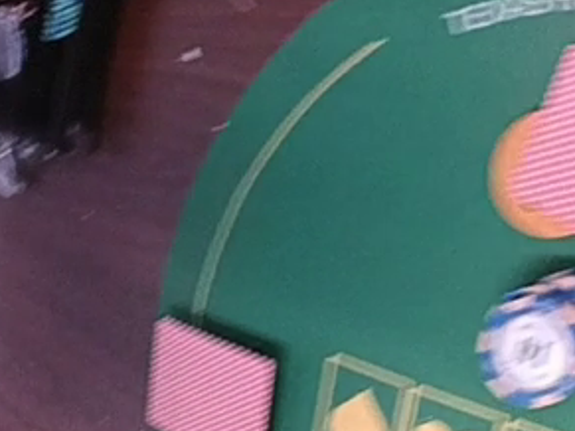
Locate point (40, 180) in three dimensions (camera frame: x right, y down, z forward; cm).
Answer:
(-19.6, -2.7, 50.8)

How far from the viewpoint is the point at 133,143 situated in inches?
16.60

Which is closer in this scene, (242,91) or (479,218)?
(479,218)

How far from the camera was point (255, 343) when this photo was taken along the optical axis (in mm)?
336

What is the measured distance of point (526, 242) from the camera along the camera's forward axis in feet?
0.798

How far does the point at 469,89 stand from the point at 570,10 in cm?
5.3

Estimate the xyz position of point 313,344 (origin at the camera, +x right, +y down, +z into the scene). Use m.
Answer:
(0.012, 0.061, 0.311)

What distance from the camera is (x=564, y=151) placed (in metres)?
0.229

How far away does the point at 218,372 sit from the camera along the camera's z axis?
33.8 cm

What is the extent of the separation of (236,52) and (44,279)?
0.822 ft

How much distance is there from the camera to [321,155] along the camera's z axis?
314mm

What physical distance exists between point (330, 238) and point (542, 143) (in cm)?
11.0

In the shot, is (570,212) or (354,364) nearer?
(570,212)

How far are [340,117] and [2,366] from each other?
1.338 feet

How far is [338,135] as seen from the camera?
0.308 meters

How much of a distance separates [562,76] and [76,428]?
0.401 m

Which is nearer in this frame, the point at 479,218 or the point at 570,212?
the point at 570,212

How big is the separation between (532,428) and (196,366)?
0.594 feet

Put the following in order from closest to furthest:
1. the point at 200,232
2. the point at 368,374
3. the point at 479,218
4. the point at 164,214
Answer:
the point at 479,218 → the point at 368,374 → the point at 200,232 → the point at 164,214

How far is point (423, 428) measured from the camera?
10.59 inches

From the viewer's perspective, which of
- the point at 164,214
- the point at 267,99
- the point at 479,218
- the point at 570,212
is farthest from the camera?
the point at 164,214

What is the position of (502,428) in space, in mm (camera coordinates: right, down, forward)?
(83, 84, 245)

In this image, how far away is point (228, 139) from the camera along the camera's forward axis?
0.358m
